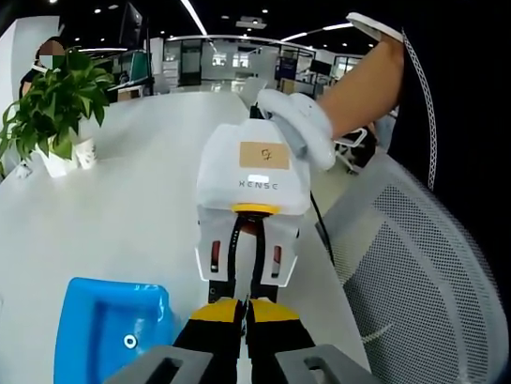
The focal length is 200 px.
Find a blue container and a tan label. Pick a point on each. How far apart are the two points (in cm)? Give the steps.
Blue container: pixel (112, 321), depth ~ 16.5 cm
Tan label: pixel (264, 155), depth ~ 10.0 cm
Offset across the image ~ 22.4 cm
Depth offset = 16.5 - 10.0 = 6.5 cm
Total distance = sqrt(offset across the image**2 + depth offset**2) = sqrt(22.4**2 + 6.5**2) = 23.3 cm
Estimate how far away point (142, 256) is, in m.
0.243
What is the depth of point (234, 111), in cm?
84.9
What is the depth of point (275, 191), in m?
0.097
